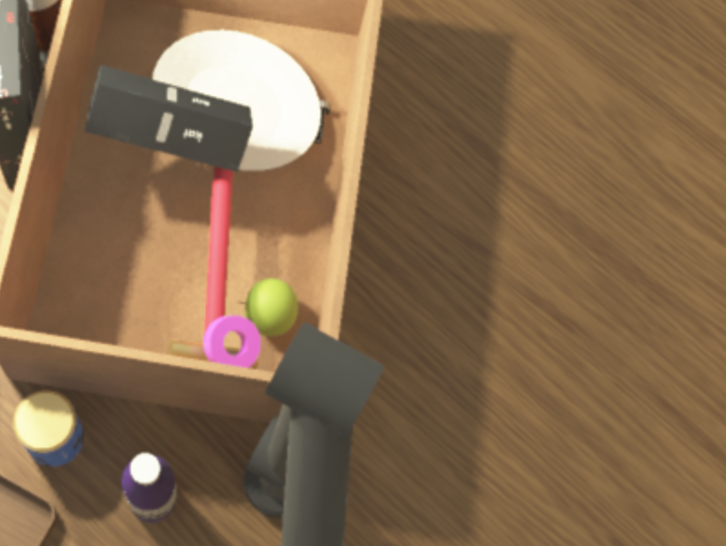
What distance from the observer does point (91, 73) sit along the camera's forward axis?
5.248 ft

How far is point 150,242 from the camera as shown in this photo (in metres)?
1.53

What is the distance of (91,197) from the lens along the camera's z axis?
1538 mm

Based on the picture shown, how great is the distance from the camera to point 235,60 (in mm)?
1603

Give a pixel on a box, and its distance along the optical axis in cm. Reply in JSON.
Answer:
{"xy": [170, 119], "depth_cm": 138.6}

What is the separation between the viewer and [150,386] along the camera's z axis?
137.6cm

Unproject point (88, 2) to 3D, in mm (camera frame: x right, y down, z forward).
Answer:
(-372, -368, 1504)

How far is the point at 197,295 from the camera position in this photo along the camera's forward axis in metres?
1.51

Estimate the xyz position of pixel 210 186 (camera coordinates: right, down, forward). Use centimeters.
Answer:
(-21.2, -12.0, 156.8)

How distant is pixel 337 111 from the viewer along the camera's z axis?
1632 mm

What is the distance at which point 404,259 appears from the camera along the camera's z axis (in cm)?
157.6

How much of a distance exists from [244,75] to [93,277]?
36.0 centimetres
